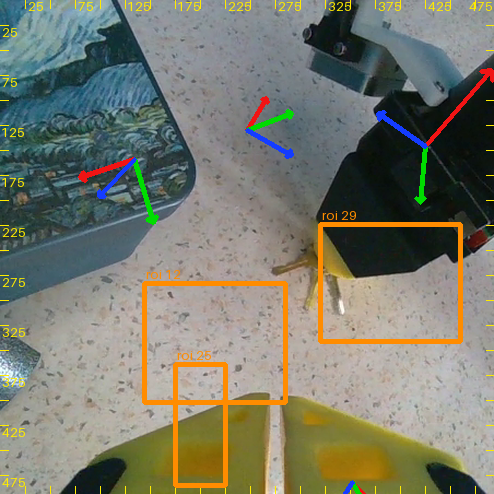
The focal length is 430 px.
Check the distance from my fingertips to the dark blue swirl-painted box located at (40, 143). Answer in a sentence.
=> From the end effector fingertips to the dark blue swirl-painted box located at (40, 143) it is 9.5 centimeters.
